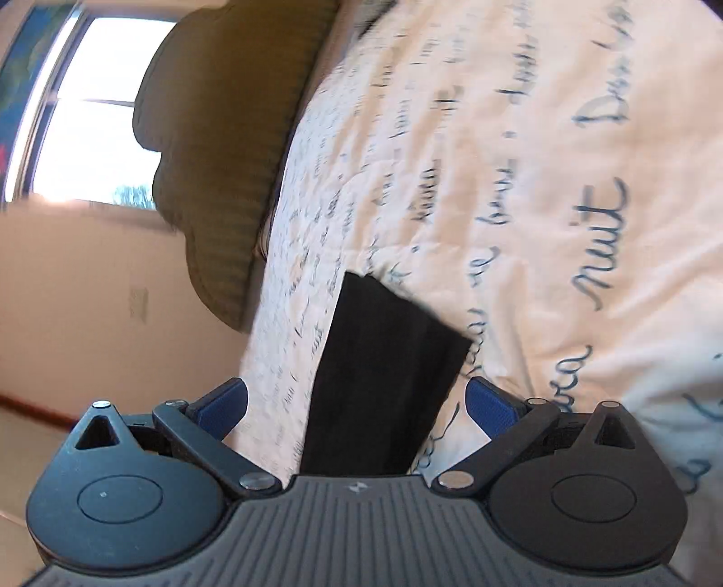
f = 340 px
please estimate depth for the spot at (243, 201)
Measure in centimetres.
136 centimetres.

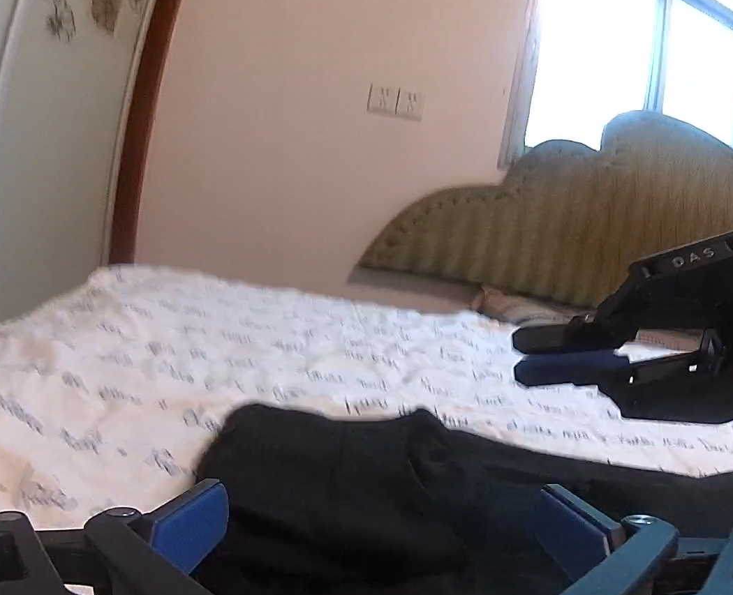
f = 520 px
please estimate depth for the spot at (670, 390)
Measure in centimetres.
23 centimetres.

